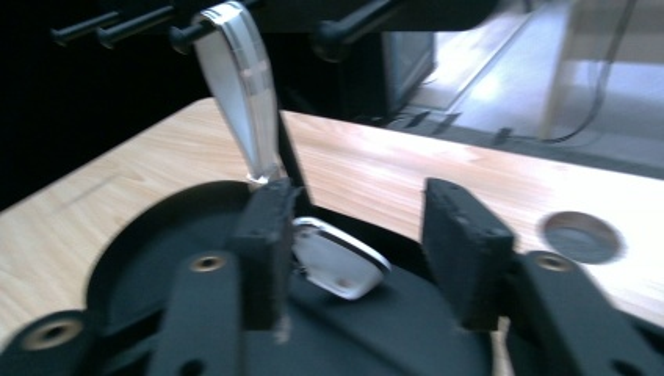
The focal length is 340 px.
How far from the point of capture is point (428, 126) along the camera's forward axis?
160.6 cm

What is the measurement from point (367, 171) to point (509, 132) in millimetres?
1353

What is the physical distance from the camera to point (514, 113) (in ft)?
5.12

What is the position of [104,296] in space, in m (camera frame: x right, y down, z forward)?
(-0.178, 0.085, 0.264)

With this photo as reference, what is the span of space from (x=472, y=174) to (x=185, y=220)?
0.886ft

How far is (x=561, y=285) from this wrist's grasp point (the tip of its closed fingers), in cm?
6.2

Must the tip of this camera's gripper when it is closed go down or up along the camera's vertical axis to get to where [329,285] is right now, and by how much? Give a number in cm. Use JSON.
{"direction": "down", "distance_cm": 5.7}

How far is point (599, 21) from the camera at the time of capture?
3.285ft

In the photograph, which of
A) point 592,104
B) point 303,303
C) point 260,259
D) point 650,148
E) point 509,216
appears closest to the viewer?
point 260,259

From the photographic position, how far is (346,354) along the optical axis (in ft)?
0.67

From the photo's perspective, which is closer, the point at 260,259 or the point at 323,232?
the point at 260,259

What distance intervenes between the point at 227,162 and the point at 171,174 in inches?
2.74

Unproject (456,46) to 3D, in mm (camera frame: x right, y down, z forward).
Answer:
(846, -957, 2294)

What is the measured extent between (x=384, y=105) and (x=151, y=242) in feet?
4.68

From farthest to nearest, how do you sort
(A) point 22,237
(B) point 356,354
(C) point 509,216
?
(A) point 22,237
(C) point 509,216
(B) point 356,354

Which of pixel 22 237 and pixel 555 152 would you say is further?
pixel 555 152

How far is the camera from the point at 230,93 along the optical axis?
0.477 ft

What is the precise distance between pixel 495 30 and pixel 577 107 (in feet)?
3.90

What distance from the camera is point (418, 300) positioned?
0.22 metres

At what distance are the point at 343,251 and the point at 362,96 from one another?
1.49 m

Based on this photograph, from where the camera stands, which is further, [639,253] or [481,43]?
[481,43]

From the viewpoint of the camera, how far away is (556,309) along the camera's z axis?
0.06 m

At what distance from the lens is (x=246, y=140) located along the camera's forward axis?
0.16m

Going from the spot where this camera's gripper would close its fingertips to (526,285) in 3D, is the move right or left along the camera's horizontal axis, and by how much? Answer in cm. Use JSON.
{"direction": "right", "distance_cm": 2.7}

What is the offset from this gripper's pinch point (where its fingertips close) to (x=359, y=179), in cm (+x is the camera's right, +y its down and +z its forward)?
(1.9, -1.5, 22.2)

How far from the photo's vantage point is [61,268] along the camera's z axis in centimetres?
31.3

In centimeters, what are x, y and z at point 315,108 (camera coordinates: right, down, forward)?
(-7.7, -38.2, 165.6)
